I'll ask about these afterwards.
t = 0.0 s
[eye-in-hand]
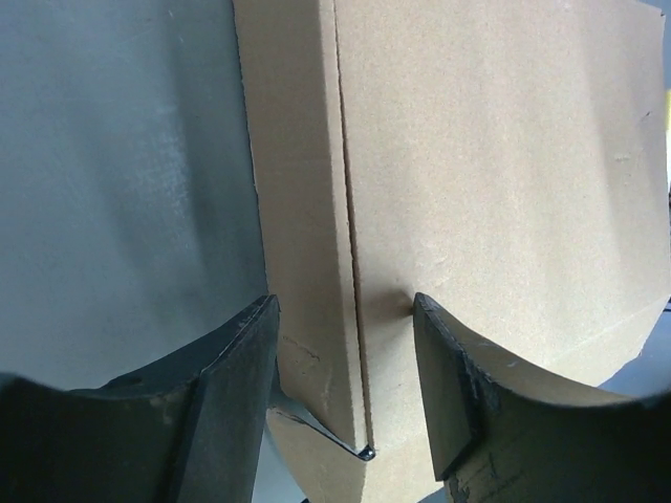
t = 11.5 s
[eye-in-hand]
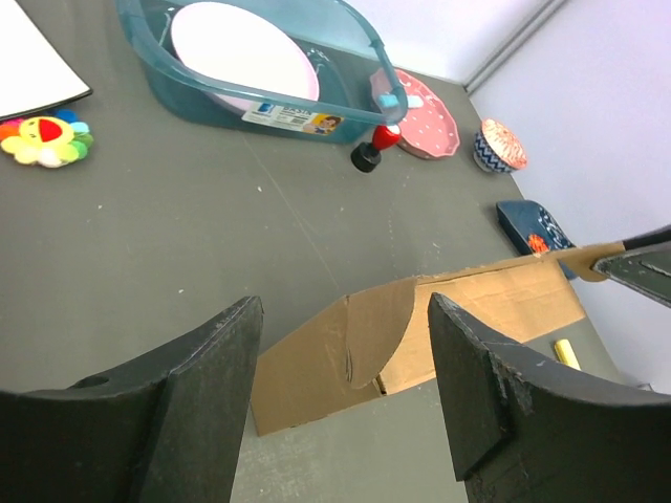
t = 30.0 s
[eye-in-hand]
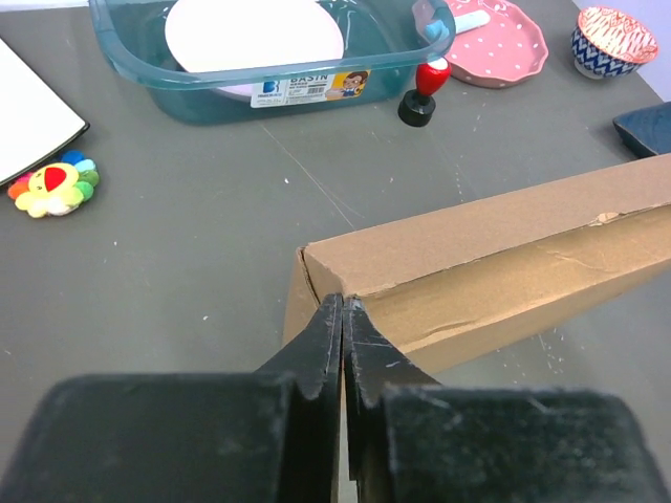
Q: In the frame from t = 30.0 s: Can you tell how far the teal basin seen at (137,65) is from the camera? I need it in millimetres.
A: 343 mm.
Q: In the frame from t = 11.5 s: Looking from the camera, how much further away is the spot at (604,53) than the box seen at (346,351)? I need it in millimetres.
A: 502 mm.
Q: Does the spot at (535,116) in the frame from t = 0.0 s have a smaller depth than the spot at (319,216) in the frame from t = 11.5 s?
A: Yes.
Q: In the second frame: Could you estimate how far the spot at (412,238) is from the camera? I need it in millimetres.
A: 583 mm.
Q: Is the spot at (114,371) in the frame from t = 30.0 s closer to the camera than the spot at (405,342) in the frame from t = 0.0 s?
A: No.
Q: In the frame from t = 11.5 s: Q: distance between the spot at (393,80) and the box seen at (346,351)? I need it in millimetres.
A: 483 mm.
